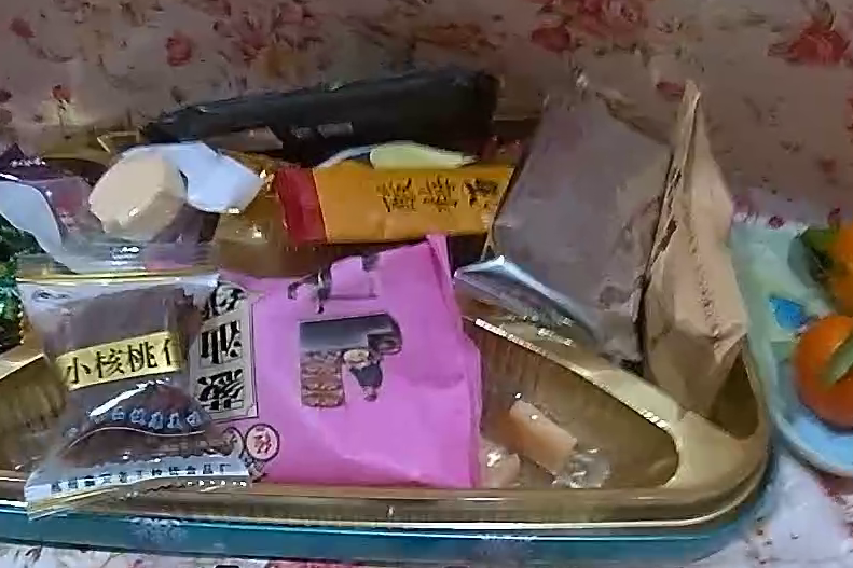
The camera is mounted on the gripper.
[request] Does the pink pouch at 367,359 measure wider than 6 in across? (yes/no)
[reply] no
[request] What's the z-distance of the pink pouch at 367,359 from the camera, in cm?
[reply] around 23.4 cm
